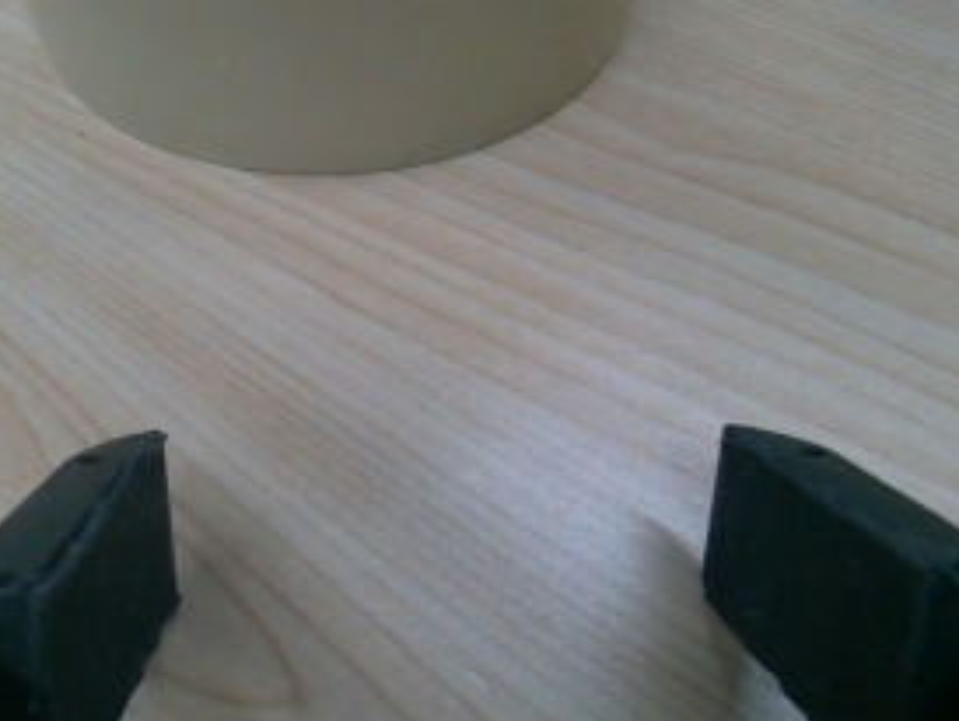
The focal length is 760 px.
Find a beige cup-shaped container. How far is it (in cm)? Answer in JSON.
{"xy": [278, 85], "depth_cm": 12.4}
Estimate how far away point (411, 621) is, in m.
0.100
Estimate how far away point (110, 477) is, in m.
0.076
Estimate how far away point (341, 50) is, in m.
0.119
